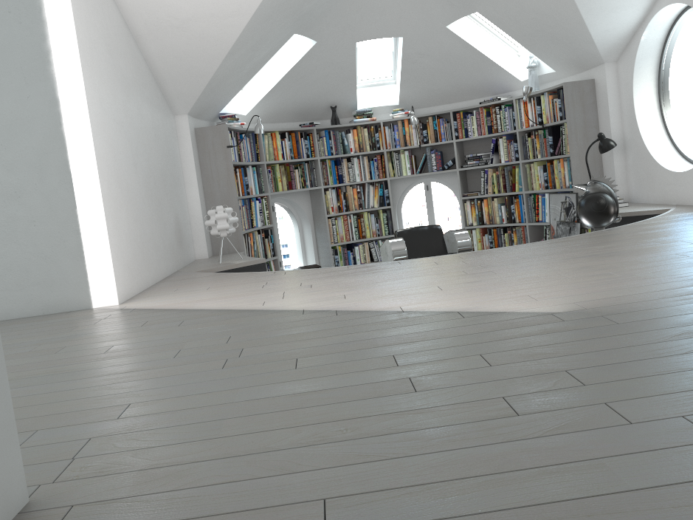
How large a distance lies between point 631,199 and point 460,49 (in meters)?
2.66

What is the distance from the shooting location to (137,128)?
5112 mm

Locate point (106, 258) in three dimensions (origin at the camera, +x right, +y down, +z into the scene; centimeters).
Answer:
(-151, -1, 412)

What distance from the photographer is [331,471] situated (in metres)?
1.34

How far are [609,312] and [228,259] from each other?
4.48 meters

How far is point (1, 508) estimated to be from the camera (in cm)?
128

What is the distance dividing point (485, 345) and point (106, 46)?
3.70 meters

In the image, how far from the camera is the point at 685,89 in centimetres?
2876

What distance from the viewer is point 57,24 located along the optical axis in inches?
156

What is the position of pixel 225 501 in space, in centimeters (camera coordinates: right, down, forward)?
(-23, 46, 127)

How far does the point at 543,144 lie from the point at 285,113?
10.6ft

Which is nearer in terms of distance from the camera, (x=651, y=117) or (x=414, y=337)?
(x=414, y=337)

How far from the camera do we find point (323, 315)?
2947mm

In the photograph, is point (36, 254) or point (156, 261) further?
point (156, 261)

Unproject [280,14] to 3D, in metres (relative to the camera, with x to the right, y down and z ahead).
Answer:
(-0.60, -2.23, 5.87)

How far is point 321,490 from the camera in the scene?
1258 millimetres

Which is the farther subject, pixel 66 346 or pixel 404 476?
pixel 66 346

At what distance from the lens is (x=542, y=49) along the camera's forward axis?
7112 millimetres

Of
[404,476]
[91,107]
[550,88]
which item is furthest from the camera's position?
[550,88]

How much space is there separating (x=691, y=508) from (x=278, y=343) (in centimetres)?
170

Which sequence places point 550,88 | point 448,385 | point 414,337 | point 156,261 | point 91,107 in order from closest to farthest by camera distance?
1. point 448,385
2. point 414,337
3. point 91,107
4. point 156,261
5. point 550,88

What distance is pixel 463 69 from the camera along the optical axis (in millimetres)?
8117

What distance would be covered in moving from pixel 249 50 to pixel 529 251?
3486 millimetres
